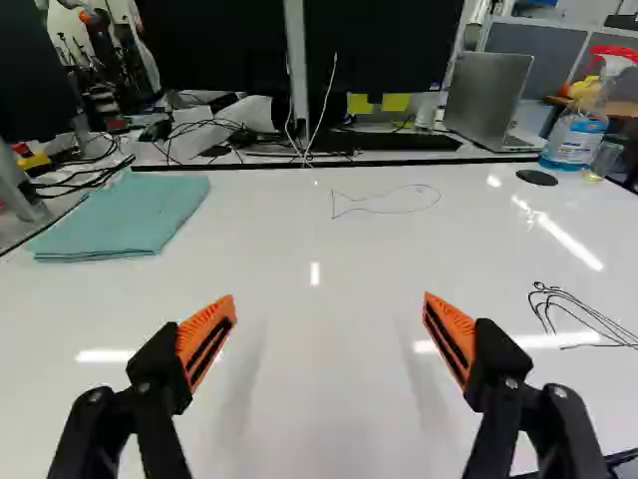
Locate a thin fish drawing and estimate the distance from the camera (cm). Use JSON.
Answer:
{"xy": [387, 201], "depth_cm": 49.1}

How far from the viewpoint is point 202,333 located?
13.8 cm

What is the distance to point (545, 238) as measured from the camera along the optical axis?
1.300 ft

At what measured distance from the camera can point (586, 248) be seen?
0.375m

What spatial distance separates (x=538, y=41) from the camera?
1.620 metres

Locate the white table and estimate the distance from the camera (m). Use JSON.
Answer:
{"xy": [299, 389], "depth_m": 0.221}

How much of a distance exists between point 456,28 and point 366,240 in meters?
0.647

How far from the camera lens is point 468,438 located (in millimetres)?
192

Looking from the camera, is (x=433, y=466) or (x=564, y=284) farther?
(x=564, y=284)

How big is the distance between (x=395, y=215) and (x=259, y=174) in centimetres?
34.6

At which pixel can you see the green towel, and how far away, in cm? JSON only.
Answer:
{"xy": [130, 215], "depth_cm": 41.0}

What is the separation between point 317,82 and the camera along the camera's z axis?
643 millimetres

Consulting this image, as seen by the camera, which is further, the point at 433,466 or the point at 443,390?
the point at 443,390

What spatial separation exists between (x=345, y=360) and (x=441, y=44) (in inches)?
31.43

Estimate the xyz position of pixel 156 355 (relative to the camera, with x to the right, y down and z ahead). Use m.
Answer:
(-0.081, 0.050, 0.111)

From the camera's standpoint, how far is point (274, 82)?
2.109 ft

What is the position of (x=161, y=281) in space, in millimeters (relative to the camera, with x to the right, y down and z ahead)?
(-223, 44, 318)

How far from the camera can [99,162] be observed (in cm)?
74.7

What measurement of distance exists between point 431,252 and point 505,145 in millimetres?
563

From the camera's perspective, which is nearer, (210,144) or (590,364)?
(590,364)

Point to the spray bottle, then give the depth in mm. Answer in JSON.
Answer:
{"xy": [576, 130], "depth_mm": 551}
